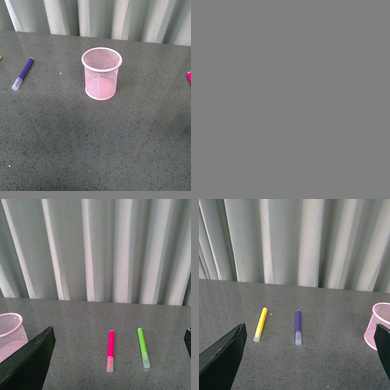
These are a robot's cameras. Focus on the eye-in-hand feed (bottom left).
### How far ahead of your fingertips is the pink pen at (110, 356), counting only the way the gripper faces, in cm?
~20 cm

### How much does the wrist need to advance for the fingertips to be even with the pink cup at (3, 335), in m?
~0.16 m

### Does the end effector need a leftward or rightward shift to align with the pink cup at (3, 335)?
Left

